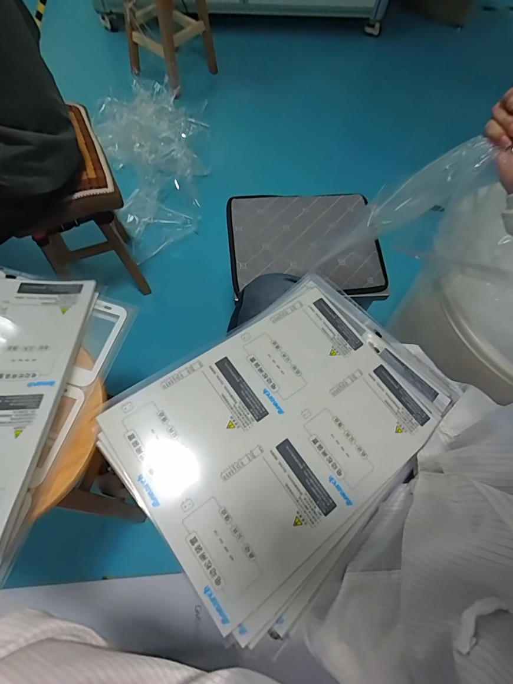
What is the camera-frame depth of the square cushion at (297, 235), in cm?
77.0
